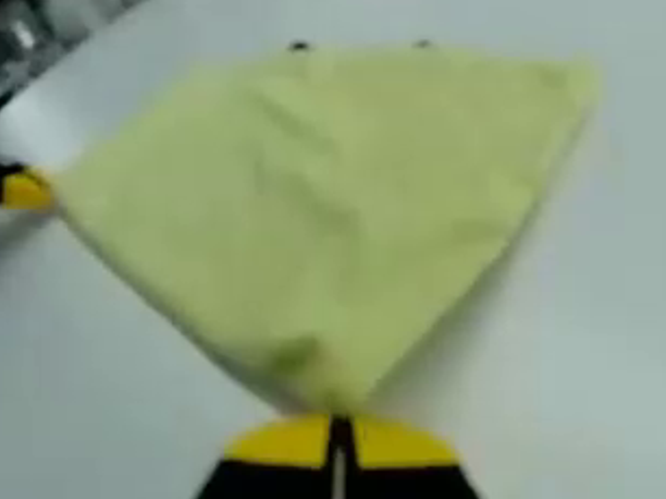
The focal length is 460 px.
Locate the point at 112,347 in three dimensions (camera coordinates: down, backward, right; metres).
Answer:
(0.049, -0.198, -0.105)

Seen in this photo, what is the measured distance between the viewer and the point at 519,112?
0.632 ft

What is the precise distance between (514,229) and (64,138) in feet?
1.807

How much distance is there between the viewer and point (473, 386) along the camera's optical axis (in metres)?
0.128

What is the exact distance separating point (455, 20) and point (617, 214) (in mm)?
221

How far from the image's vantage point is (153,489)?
0.456ft

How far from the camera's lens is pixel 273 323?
168 millimetres

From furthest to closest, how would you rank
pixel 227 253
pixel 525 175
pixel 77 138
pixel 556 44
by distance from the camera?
pixel 77 138 > pixel 556 44 > pixel 227 253 > pixel 525 175

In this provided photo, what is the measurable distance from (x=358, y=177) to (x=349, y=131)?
44 millimetres

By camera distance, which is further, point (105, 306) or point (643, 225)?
point (105, 306)

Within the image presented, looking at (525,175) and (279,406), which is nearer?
(279,406)

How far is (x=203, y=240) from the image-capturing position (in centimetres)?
22.2

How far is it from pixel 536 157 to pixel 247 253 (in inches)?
5.18

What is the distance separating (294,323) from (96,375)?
0.105 meters

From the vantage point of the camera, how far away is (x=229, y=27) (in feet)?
1.746

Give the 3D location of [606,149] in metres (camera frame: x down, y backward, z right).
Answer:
(-0.040, -0.165, 0.116)

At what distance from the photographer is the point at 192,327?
7.30 inches

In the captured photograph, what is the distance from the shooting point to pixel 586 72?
20.0cm

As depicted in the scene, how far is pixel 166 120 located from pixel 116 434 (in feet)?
0.889

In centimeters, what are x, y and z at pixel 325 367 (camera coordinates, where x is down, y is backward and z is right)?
(3.8, -14.5, -0.2)

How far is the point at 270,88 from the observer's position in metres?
0.304

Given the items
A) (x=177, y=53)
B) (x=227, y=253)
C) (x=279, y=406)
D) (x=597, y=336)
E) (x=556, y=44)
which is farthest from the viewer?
(x=177, y=53)

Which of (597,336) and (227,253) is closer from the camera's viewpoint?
(597,336)
